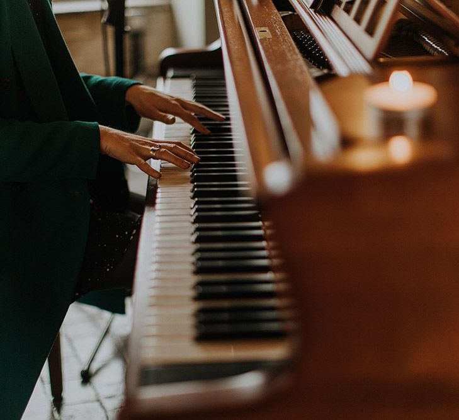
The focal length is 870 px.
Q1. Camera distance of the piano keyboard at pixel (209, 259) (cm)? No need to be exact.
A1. 127 cm or so.

